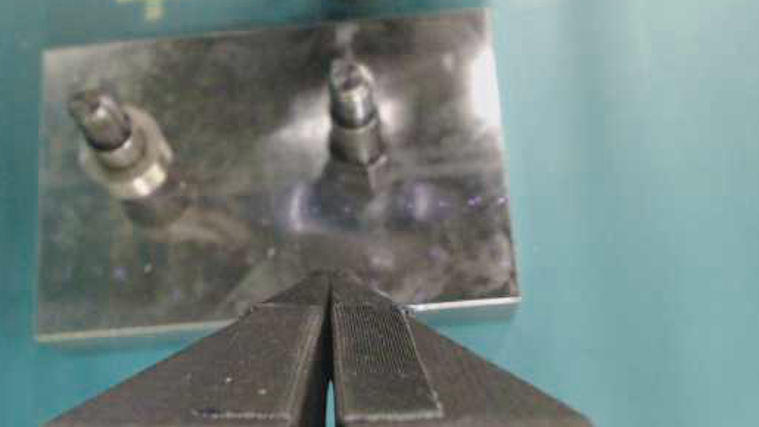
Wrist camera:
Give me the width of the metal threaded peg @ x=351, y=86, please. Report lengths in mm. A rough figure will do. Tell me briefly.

11mm or so.

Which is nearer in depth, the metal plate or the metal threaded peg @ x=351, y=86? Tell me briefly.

Should be the metal threaded peg.

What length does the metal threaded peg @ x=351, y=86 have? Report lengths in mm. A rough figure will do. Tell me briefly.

Approximately 19mm.

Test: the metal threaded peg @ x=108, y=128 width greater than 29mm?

no

